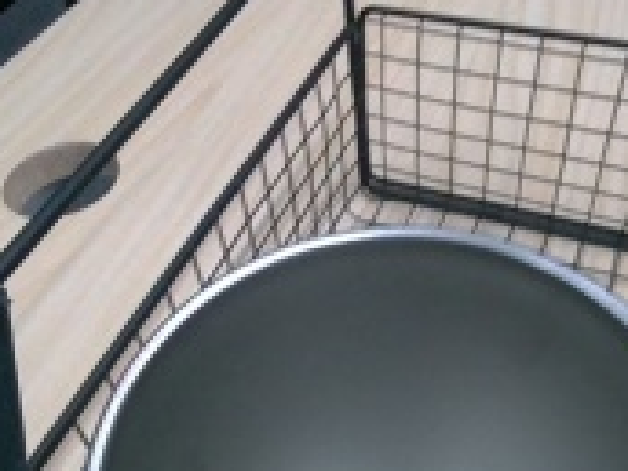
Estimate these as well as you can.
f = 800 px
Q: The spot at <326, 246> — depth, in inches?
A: 5.3 in.
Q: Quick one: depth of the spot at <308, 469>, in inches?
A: 6.7 in.
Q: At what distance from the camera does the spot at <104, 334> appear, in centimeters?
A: 28.1 cm.
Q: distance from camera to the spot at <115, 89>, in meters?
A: 0.389 m.
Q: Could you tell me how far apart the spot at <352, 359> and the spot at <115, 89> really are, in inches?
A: 10.9 in.
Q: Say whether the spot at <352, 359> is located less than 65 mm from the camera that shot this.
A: No.
